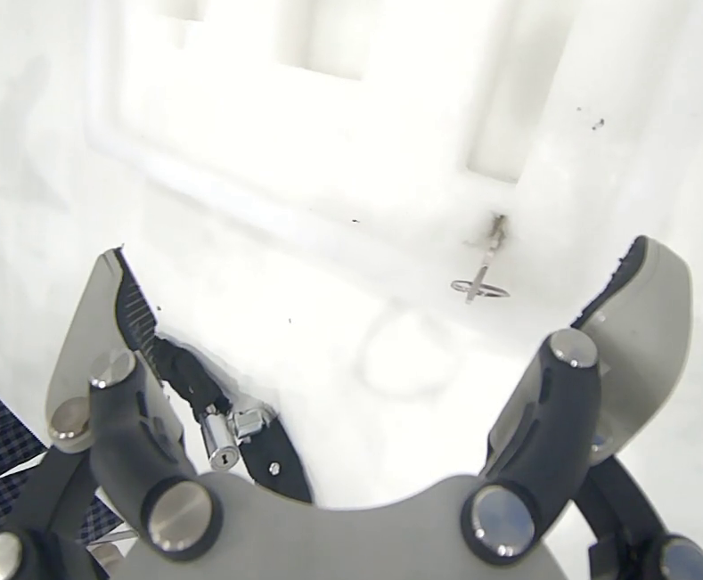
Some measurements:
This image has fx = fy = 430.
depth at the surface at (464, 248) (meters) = 0.162
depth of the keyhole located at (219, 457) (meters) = 0.276
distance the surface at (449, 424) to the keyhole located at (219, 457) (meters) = 0.143
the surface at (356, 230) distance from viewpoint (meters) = 0.183
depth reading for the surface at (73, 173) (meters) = 0.347
